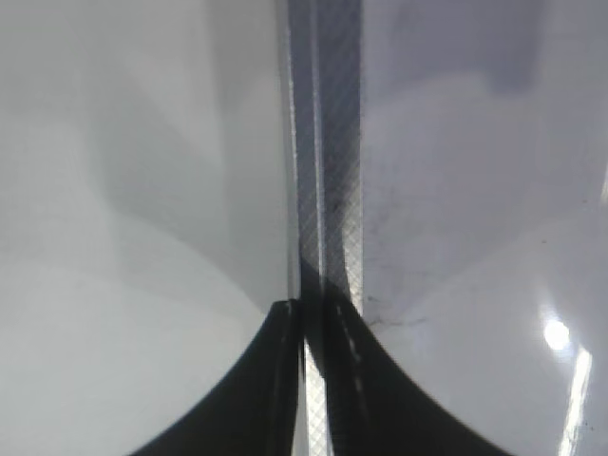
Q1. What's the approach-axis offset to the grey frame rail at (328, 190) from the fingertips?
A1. 1.2cm

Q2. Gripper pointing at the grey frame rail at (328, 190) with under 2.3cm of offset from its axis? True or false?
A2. false

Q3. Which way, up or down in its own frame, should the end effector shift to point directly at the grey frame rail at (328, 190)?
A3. up

